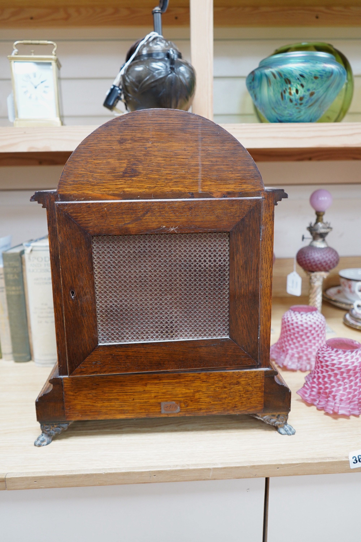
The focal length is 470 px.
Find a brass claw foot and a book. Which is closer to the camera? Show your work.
Brass claw foot: pixel (277, 422), depth ~ 57.2 cm
Book: pixel (40, 302), depth ~ 72.5 cm
Depths: 57.2 < 72.5
Answer: brass claw foot
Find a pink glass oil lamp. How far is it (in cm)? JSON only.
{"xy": [318, 249], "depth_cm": 80.9}
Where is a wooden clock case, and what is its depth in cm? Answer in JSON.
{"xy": [161, 204], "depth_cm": 52.7}
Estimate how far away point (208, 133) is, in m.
0.52
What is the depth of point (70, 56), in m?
0.88
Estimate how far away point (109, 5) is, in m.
0.83
